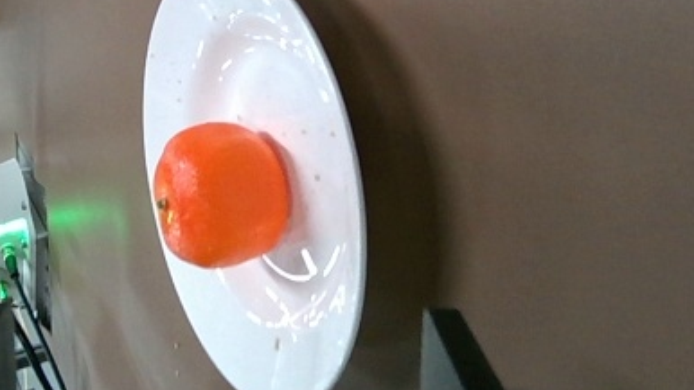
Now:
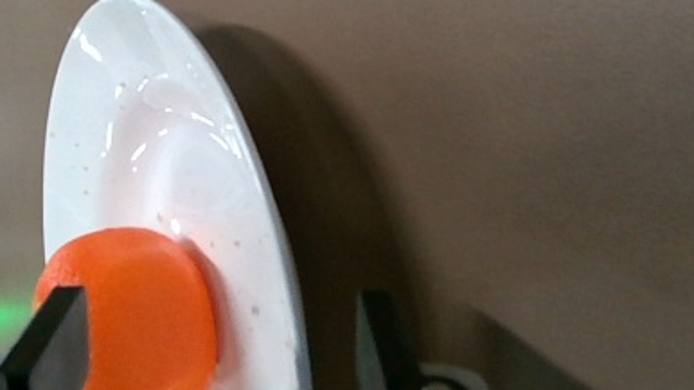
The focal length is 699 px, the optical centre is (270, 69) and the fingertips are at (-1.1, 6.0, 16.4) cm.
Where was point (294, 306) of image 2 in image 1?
[351, 173]
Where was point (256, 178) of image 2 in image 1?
[328, 85]
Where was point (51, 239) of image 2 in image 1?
[152, 135]
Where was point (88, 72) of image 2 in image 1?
[185, 8]
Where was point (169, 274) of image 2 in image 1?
[254, 154]
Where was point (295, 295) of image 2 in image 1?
[353, 165]
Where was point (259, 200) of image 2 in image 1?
[329, 100]
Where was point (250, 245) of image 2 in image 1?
[315, 132]
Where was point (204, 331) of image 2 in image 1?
[279, 193]
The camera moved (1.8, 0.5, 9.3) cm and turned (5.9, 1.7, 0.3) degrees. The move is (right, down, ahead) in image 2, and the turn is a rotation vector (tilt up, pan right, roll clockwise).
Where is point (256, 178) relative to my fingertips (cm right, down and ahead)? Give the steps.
Match in image 1: (328, 85)
Lens distortion: small
Without the rotation = (328, 85) rotated by (-5.9, -1.7, -0.3) degrees = (308, 157)
Shift in x = 308 - 256 = 52 px
Pixels from centre = 308 - 270 = 38 px
Depth = (focal length * move right - pixels from centre * move ahead) / shift = (699 * 1.8 - 38 * 9.3) / 52 = (1258.2 - 353.4) / 52 = 904.8 / 52 = 17.4 cm
Right of the camera = (x - centre x) * depth / focal length = (256 - 270) * 17.4 / 699 = -0.3 cm
Down from the camera = (y - centre y) * depth / focal length = (178 - 69) * 17.4 / 699 = 2.7 cm
From the fingertips = (right, down, depth) - fingertips = (-0.3, 2.7, 17.4) - (-1.1, 6.0, 16.4) = (0.8, -3.3, 1.0) cm
Is that point where the fingertips would close? no
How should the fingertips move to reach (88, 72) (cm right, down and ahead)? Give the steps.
Match in image 1: (185, 8)
Lens distortion: small
Without the rotation = (185, 8) rotated by (-5.9, -1.7, -0.3) degrees = (164, 81)
Shift in x = 164 - 88 = 76 px
Pixels from centre = 164 - 270 = -106 px
Depth = (focal length * move right - pixels from centre * move ahead) / shift = (699 * 1.8 - (-106) * 9.3) / 76 = (1258.2 - (-985.8)) / 76 = 2244 / 76 = 29.5 cm
Right of the camera = (x - centre x) * depth / focal length = (88 - 270) * 29.5 / 699 = -7.7 cm
Down from the camera = (y - centre y) * depth / focal length = (72 - 69) * 29.5 / 699 = 0.1 cm
From the fingertips = (right, down, depth) - fingertips = (-7.7, 0.1, 29.5) - (-1.1, 6.0, 16.4) = (-6.6, -5.9, 13.1) cm
Is that point where the fingertips would close? no
